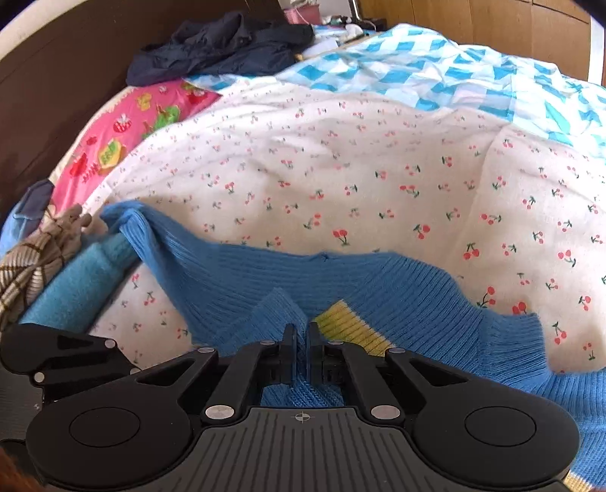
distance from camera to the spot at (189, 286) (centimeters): 23.0
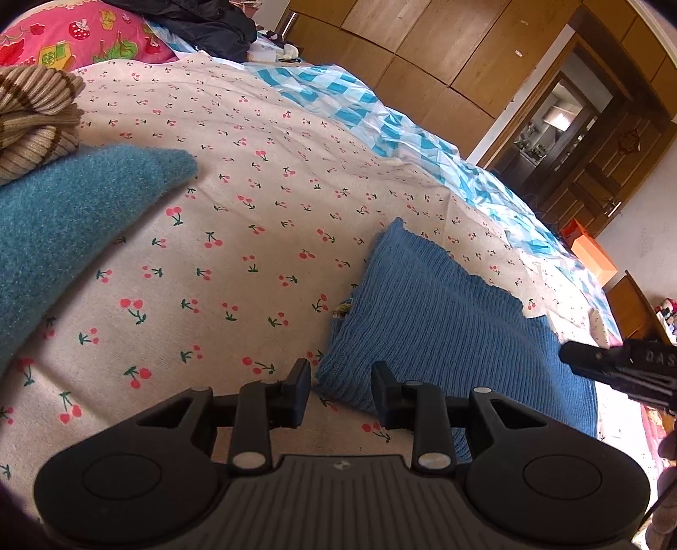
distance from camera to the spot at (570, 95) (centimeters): 274.2
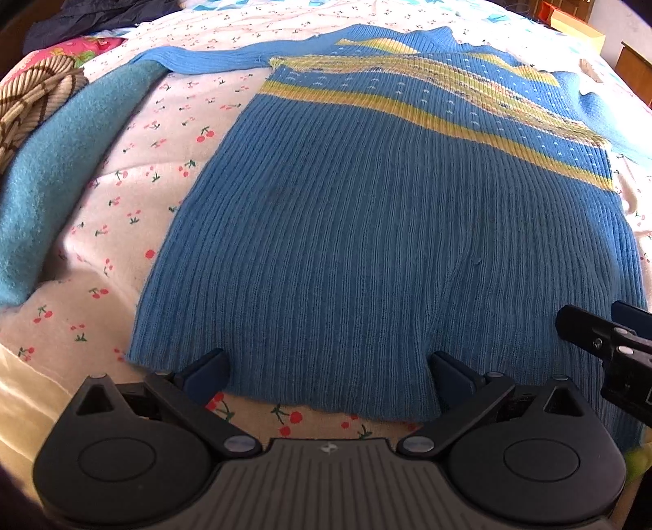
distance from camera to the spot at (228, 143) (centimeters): 17.9
